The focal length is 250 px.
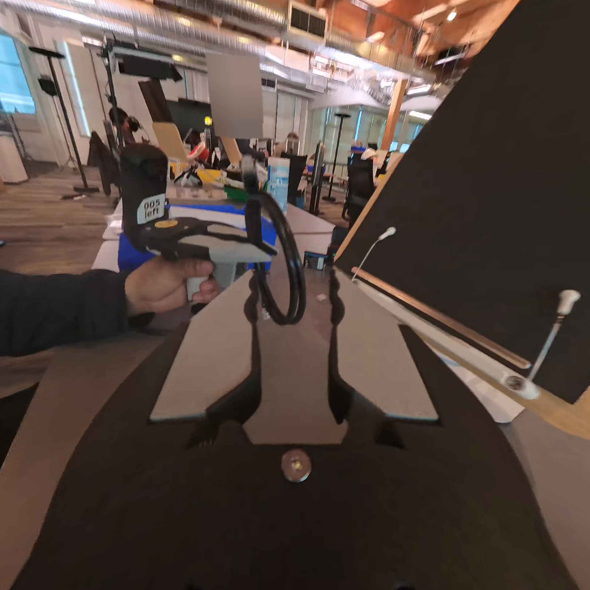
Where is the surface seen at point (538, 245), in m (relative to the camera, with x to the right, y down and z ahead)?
(0.233, -0.048, 0.237)

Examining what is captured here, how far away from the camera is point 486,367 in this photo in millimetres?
222

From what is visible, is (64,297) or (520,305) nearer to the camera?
(520,305)

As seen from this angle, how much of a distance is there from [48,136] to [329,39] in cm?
566.3

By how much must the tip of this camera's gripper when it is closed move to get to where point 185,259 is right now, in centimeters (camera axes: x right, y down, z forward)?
(-12.4, -2.5, 12.9)

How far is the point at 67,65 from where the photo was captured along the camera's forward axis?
489.6cm

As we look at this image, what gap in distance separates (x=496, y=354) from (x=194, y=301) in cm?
33.8

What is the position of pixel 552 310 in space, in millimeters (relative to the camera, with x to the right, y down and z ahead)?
(227, 13, 219)

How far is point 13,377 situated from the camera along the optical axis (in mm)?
1110

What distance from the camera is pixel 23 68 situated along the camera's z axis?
449.1cm

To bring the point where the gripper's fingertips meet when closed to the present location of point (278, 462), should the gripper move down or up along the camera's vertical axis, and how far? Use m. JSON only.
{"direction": "down", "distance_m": 0.049}

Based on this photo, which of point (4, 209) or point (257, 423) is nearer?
point (257, 423)

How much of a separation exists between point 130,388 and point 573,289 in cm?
32.2

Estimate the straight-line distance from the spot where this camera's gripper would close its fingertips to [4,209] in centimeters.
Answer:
479.7

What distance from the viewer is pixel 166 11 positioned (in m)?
4.477

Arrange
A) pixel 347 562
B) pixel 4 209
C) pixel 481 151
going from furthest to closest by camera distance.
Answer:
pixel 4 209 → pixel 481 151 → pixel 347 562

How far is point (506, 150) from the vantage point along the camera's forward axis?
283 millimetres

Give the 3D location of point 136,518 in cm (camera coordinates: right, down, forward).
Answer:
(-2.7, 3.9, 4.3)

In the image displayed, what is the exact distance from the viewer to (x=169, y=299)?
32.5 cm

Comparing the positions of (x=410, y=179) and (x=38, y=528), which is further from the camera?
(x=410, y=179)

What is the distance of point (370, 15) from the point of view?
14.038 feet

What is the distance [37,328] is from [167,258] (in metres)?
0.181

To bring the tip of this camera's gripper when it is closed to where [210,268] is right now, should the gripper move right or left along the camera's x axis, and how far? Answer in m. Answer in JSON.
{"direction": "left", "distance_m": 0.093}

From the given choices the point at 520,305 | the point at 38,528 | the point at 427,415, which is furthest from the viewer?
the point at 520,305

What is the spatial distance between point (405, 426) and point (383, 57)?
6549 millimetres

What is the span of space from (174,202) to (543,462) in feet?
4.096

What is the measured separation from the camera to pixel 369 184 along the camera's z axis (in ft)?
8.030
